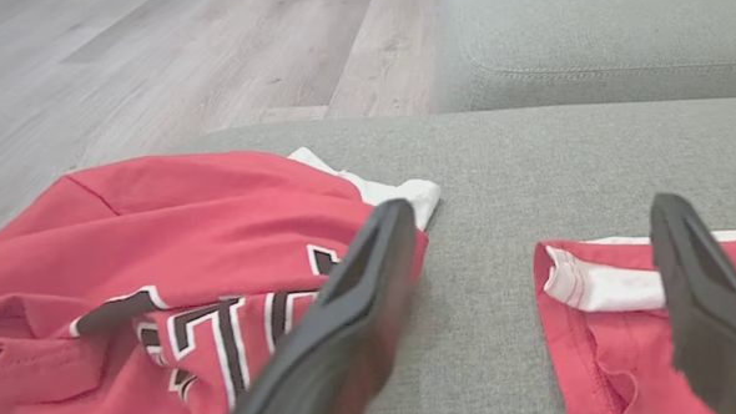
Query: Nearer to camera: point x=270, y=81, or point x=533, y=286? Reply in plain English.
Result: Of point x=270, y=81 and point x=533, y=286, the camera is closer to point x=533, y=286.
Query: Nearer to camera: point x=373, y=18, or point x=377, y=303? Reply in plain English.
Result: Of point x=373, y=18 and point x=377, y=303, the camera is closer to point x=377, y=303.
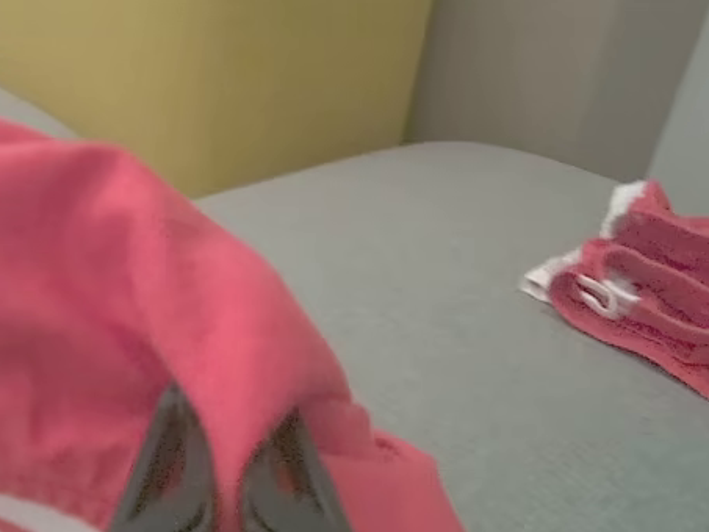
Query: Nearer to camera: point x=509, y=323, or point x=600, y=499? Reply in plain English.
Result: Of point x=509, y=323 and point x=600, y=499, the camera is closer to point x=600, y=499.
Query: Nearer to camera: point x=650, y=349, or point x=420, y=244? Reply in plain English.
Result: Of point x=650, y=349 and point x=420, y=244, the camera is closer to point x=650, y=349.
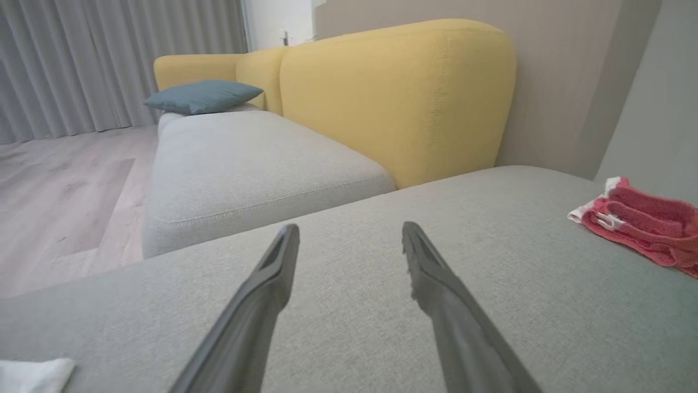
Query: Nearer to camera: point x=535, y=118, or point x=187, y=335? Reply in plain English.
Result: Of point x=535, y=118 and point x=187, y=335, the camera is closer to point x=187, y=335.
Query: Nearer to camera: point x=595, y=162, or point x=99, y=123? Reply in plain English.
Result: Of point x=595, y=162 and point x=99, y=123, the camera is closer to point x=595, y=162.
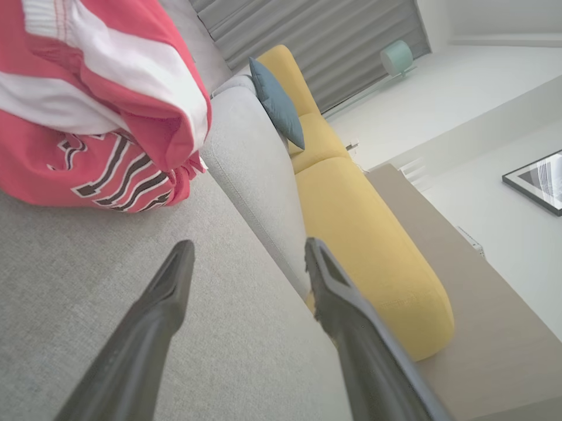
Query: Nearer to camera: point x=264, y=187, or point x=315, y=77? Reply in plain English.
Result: Of point x=264, y=187 and point x=315, y=77, the camera is closer to point x=264, y=187.
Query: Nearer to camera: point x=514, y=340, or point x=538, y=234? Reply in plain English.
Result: Of point x=514, y=340 and point x=538, y=234, the camera is closer to point x=514, y=340.
